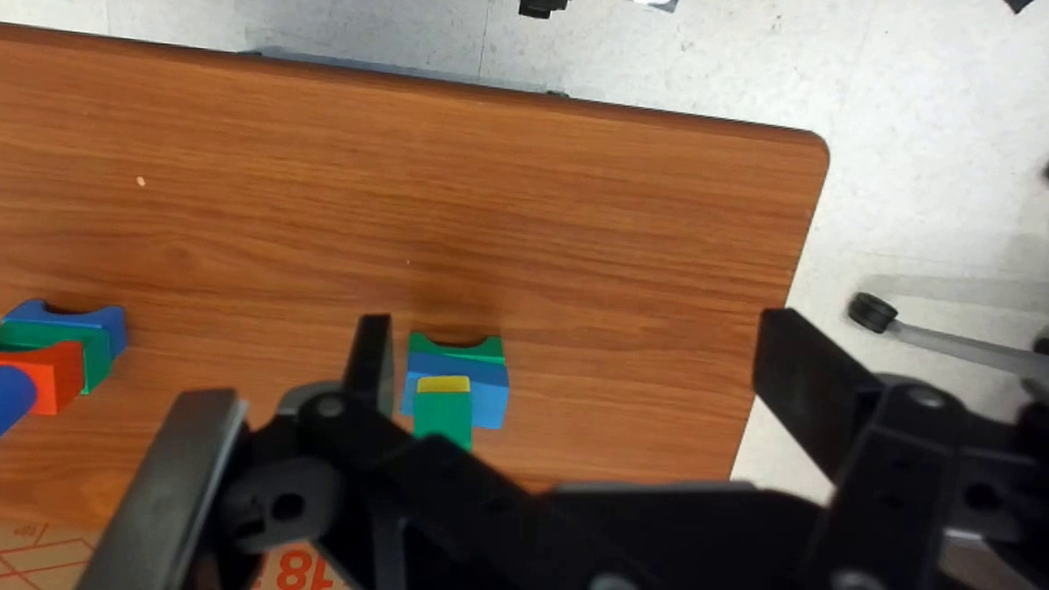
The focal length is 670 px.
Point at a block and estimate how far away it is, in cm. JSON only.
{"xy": [108, 318], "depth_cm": 41.0}
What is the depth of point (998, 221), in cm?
116.5
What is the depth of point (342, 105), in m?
0.384
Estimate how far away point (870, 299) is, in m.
1.183
